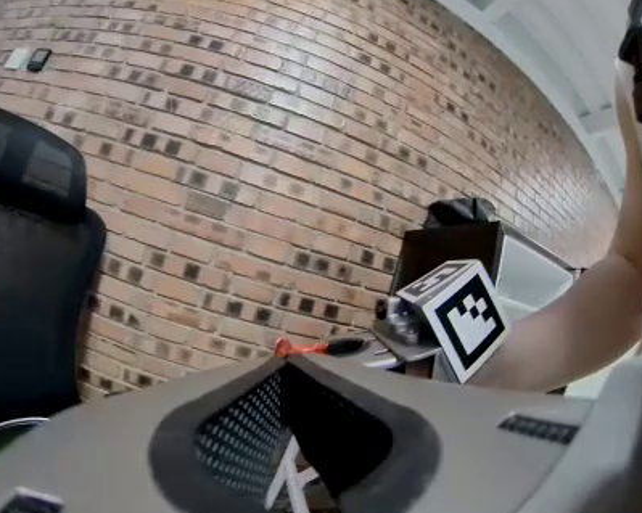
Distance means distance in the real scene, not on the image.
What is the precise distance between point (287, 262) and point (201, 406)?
604 millimetres

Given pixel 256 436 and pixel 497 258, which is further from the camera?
pixel 497 258

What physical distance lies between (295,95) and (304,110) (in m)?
0.055

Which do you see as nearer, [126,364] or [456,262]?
[456,262]

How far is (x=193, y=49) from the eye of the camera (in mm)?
514

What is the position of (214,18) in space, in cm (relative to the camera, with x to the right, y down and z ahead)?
(-31.3, -76.9, 52.0)

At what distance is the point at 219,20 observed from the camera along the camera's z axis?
52.6 cm

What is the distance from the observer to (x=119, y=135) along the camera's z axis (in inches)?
18.80

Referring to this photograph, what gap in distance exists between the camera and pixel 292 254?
664 mm

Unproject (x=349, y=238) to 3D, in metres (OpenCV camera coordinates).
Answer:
(0.085, -0.051, 0.716)

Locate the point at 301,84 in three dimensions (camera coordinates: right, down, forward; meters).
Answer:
(-0.044, -0.522, 0.633)

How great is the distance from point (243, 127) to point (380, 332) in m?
0.623

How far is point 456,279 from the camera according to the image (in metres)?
0.173

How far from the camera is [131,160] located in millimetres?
498

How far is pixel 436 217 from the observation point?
73.4 centimetres

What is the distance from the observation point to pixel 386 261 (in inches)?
29.98

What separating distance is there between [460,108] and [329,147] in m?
0.650

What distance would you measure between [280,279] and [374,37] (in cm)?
92.8

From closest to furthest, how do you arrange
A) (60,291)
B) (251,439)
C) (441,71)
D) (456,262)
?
(251,439), (456,262), (60,291), (441,71)

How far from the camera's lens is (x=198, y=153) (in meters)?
0.558

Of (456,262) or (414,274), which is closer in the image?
(456,262)

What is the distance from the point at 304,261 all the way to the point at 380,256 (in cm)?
24.0

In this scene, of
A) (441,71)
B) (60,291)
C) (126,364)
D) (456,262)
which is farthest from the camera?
(441,71)
